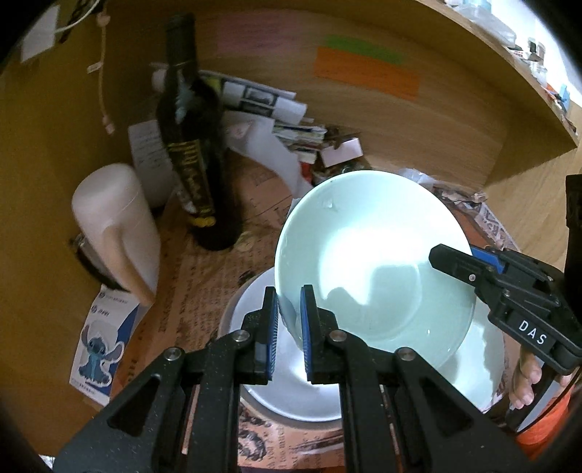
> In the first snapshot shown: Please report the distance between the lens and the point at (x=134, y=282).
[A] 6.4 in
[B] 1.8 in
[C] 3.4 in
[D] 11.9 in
[A]
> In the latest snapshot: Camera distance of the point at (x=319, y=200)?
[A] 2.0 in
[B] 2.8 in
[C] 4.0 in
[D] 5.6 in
[D]
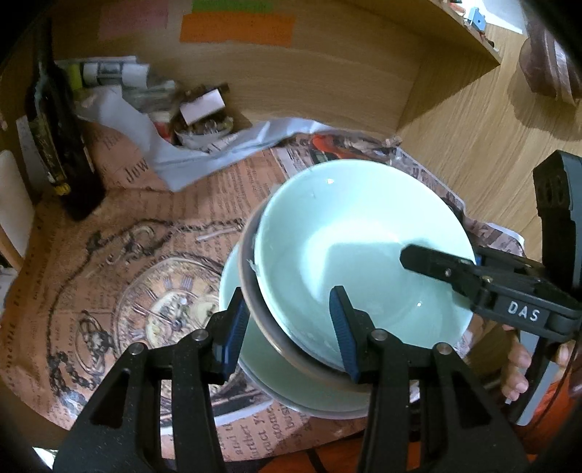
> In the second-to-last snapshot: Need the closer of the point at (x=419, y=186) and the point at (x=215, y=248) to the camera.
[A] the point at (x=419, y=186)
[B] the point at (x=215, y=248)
[A]
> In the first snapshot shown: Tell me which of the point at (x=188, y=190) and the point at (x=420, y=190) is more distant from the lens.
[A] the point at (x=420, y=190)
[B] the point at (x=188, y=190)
[B]
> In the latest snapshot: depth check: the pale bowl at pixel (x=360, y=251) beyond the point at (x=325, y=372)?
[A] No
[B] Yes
[B]
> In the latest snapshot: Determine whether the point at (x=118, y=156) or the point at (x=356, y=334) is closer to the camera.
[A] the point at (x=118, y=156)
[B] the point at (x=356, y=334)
[B]
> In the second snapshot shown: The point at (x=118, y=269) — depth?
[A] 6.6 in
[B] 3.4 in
[A]
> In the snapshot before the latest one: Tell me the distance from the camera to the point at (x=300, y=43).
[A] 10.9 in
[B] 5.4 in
[A]
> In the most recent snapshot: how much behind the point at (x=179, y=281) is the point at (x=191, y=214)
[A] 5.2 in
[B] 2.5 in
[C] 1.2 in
[B]
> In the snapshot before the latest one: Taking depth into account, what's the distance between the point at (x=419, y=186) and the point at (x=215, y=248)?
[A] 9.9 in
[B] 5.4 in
[A]
